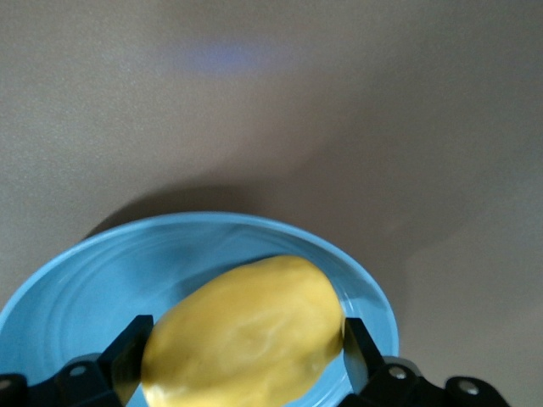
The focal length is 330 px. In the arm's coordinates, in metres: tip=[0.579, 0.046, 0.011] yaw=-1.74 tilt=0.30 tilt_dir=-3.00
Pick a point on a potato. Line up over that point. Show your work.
Potato: pixel (246, 340)
Spot straight below the gripper: (252, 324)
Error right in the image ~ -0.002 m
Error up in the image ~ 0.020 m, after correcting for the viewing angle (in raw pixels, the point is below the landing spot)
Image right, in the arm's axes = (cos(yaw), sin(yaw)) = (cos(-1.74), sin(-1.74)) = (-0.168, -0.986)
Image up, in the arm's axes = (-sin(yaw), cos(yaw)) = (0.986, -0.168)
Move = error right * image right + error up * image up = -0.002 * (-0.168, -0.986) + 0.020 * (0.986, -0.168) = (0.020, -0.001) m
Target = tip + move = (0.579, 0.046) + (0.020, -0.001) = (0.599, 0.045) m
Length of the move = sqrt(0.020**2 + (-0.001)**2) = 0.02002 m
Lined up before the move (within 0.02 m)? 0.02002 >= 0.02, so no
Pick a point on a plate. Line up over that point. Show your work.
Plate: pixel (127, 271)
Spot straight below the gripper: (252, 324)
Error right in the image ~ -0.057 m
Error up in the image ~ 0.030 m
Image right, in the arm's axes = (cos(yaw), sin(yaw)) = (cos(-1.74), sin(-1.74)) = (-0.168, -0.986)
Image up, in the arm's axes = (-sin(yaw), cos(yaw)) = (0.986, -0.168)
Move = error right * image right + error up * image up = -0.057 * (-0.168, -0.986) + 0.030 * (0.986, -0.168) = (0.039, 0.051) m
Target = tip + move = (0.579, 0.046) + (0.039, 0.051) = (0.618, 0.097) m
Length of the move = sqrt(0.039**2 + 0.051**2) = 0.064 m
Lined up before the move (within 0.02 m)? 0.064 >= 0.02, so no
